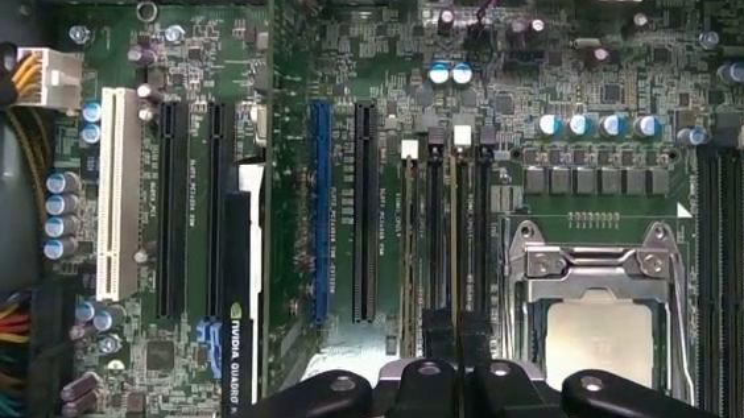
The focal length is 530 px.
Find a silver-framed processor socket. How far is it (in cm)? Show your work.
Pixel: (595, 323)
Endpoints: (501, 304), (688, 311)
Size in pixels = √((688 - 501)² + (311 - 304)²) = 187 px
Actual size ≈ 7.9 cm
Distance from the camera = focal length · actual size / size in pixels = 530 · 7.9 / 187 = 22.4 cm
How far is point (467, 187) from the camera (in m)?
0.22
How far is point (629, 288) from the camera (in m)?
0.21
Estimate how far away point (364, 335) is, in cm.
21.8
